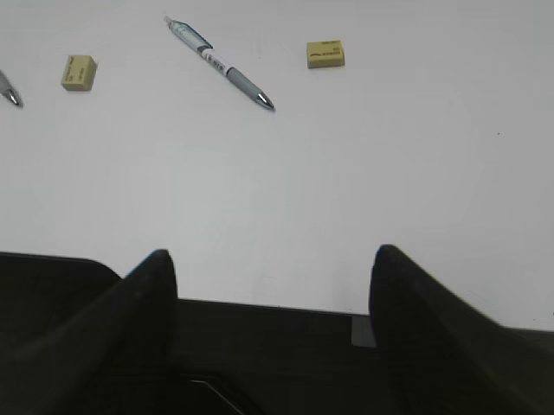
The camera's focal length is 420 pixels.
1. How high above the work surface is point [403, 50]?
About 0.0 cm
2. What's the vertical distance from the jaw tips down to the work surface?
About 19.9 cm
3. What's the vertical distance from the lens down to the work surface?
About 32.1 cm
